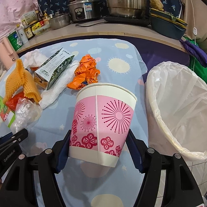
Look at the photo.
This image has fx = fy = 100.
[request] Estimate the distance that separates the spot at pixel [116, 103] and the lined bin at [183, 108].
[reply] About 33.4 cm.
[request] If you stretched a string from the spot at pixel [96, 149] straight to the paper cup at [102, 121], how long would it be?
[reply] About 2.6 cm.
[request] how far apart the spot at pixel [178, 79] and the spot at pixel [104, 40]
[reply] About 32.0 cm.
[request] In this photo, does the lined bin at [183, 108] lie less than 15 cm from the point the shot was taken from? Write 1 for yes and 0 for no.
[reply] 0
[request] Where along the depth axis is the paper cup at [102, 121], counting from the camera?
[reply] About 8.8 cm.
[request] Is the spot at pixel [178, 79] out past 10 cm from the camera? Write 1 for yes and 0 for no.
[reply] 1
